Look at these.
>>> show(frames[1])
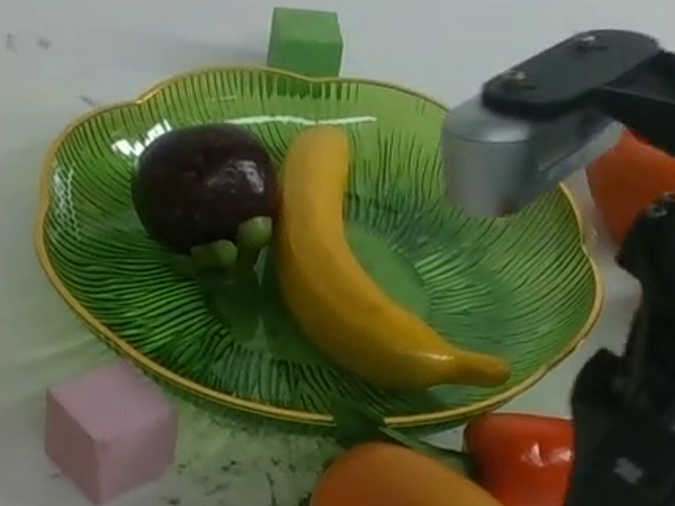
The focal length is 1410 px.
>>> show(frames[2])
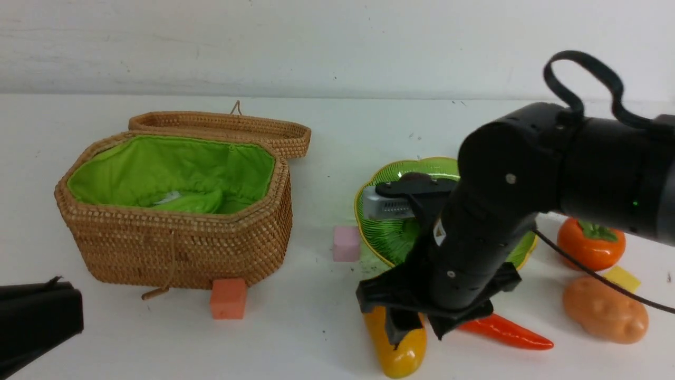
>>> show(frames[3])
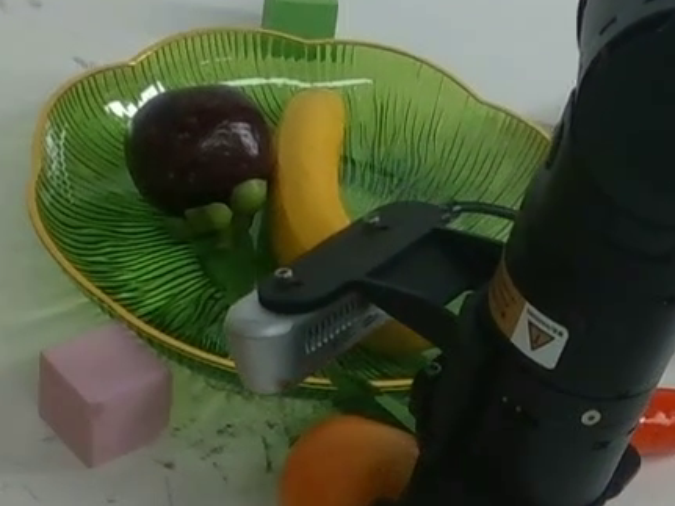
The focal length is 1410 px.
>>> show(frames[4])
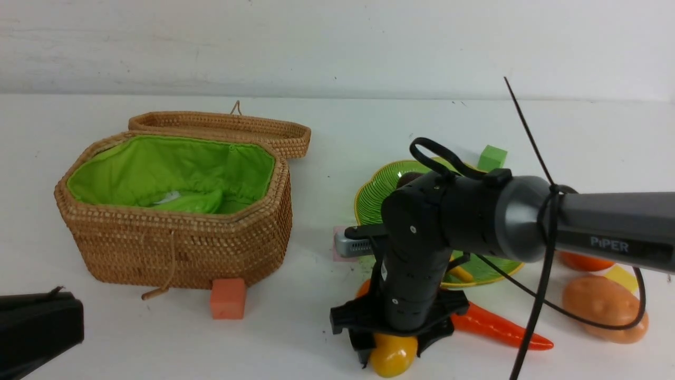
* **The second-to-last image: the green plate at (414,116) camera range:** 67.9 centimetres
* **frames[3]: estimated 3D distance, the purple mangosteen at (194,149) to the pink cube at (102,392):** 12.9 centimetres
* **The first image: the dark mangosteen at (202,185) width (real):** 6.1 centimetres
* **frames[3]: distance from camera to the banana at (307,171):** 60.4 centimetres
